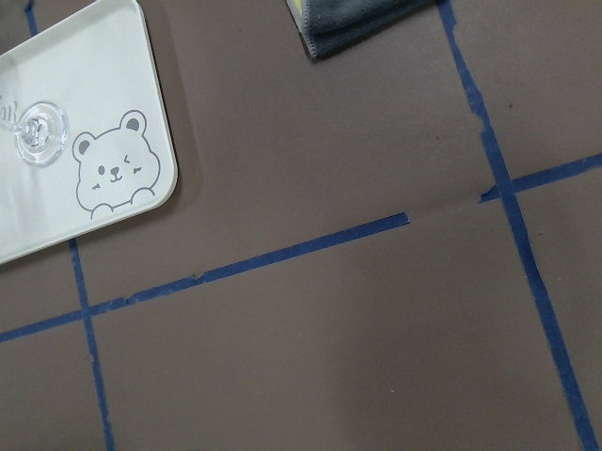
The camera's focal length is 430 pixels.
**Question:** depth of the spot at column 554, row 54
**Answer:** approximately 311 millimeters

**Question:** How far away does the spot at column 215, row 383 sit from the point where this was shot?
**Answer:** approximately 383 millimeters

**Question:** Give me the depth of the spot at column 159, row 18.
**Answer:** approximately 428 millimeters

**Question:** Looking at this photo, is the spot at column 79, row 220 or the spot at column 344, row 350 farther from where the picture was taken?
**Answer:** the spot at column 79, row 220

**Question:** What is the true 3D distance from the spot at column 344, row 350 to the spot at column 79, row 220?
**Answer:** approximately 295 millimeters

